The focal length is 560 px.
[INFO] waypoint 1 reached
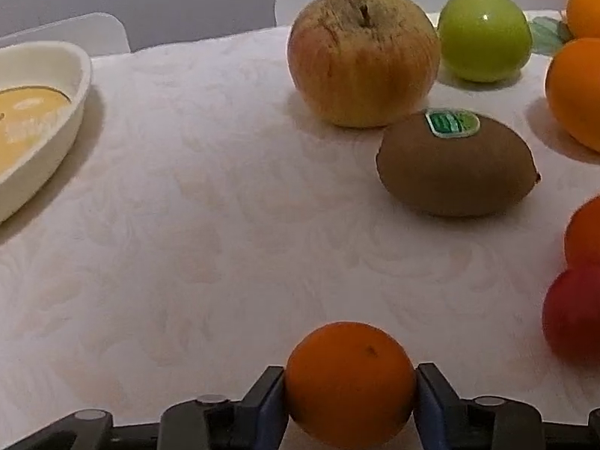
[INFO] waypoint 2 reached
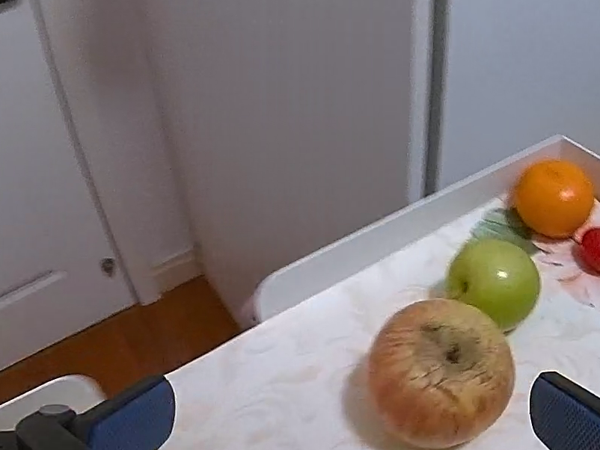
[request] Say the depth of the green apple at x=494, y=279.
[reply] approx. 29.5 cm
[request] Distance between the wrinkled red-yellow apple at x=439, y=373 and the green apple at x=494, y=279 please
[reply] approx. 8.1 cm
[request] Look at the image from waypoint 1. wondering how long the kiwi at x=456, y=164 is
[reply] approx. 6.4 cm
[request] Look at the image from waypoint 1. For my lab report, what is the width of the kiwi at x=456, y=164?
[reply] approx. 4.3 cm
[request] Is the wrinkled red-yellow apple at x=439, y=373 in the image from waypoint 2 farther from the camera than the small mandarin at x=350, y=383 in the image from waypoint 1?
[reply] yes
